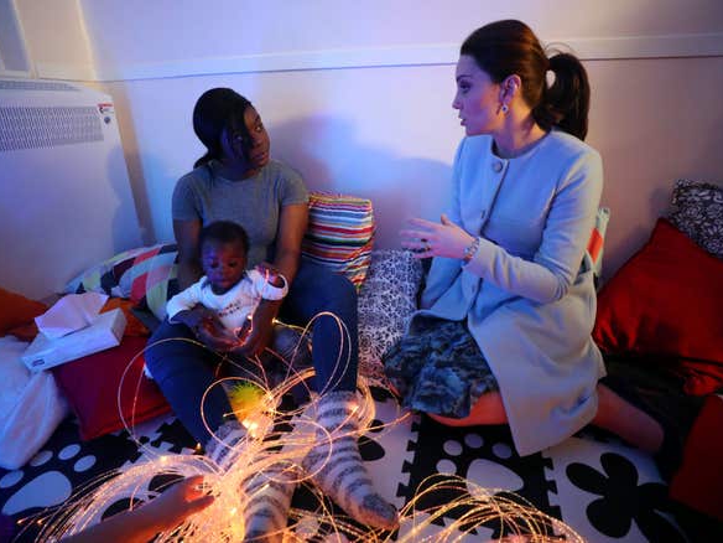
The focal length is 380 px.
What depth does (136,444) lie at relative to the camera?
4.28ft

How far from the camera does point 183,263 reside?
5.26ft

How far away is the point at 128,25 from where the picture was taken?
2.01 meters

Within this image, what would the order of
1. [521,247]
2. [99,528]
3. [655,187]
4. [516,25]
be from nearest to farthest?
[99,528], [516,25], [521,247], [655,187]

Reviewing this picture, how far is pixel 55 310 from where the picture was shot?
1487 millimetres

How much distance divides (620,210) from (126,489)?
7.16 feet

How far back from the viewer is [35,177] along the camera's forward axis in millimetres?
1775

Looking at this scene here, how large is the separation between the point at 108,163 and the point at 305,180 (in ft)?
3.55

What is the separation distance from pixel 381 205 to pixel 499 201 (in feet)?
2.82

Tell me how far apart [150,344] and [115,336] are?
0.27 metres

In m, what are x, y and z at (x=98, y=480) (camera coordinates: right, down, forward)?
(-0.81, 0.64, 1.18)

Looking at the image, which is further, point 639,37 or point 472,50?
point 639,37

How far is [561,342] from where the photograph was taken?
121 cm

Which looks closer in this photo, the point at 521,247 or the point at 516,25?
the point at 516,25

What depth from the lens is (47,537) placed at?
40.6 inches

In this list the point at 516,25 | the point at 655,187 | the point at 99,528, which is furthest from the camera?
the point at 655,187

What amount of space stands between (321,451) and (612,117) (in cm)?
173

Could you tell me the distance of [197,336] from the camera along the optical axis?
1321 mm

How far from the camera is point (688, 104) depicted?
1.53 meters

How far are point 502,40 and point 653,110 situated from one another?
94 cm

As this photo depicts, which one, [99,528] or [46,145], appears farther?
[46,145]

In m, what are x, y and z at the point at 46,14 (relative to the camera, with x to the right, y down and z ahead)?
(-1.56, -1.27, 1.90)

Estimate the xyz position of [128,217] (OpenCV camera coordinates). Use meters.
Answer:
(-1.38, -0.32, 2.27)
